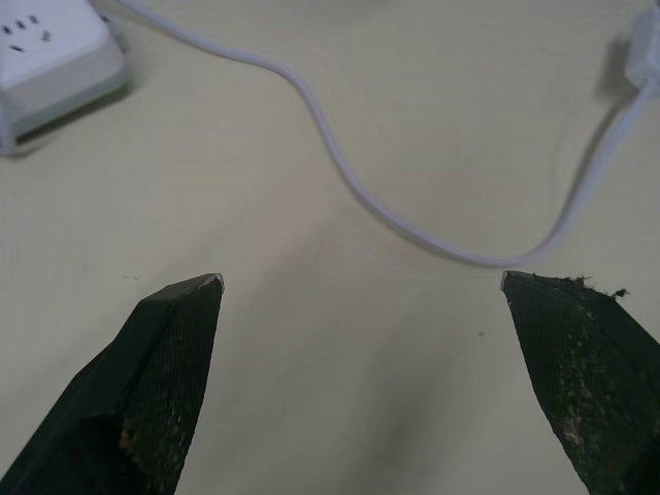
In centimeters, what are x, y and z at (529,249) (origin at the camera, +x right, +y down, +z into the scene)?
(9.2, 0.0, 18.7)

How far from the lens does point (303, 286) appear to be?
176 mm

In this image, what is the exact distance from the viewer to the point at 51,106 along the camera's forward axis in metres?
0.20

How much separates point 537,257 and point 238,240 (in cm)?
13.7

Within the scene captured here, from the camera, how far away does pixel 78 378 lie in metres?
0.06

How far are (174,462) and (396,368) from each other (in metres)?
0.10

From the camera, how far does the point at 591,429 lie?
70 millimetres

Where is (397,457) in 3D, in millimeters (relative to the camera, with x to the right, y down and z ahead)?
(23, 71, 137)

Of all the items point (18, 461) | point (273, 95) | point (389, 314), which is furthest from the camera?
point (273, 95)

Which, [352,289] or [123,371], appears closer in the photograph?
[123,371]

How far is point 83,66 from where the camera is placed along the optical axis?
0.19m

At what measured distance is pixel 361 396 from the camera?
0.15 m

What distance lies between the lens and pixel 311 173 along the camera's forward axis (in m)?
0.20

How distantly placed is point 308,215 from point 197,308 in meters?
0.11

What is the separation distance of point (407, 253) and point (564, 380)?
0.363 feet

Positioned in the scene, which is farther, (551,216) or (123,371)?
(551,216)

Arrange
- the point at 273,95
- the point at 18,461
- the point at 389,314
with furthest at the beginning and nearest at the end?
1. the point at 273,95
2. the point at 389,314
3. the point at 18,461

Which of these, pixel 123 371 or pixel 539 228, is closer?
pixel 123 371

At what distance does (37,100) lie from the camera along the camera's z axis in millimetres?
190

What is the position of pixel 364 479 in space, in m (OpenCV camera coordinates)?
(0.011, 0.077, 0.134)

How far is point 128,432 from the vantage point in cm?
5.8

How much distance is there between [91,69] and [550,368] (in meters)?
0.23

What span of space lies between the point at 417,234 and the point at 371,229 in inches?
0.82
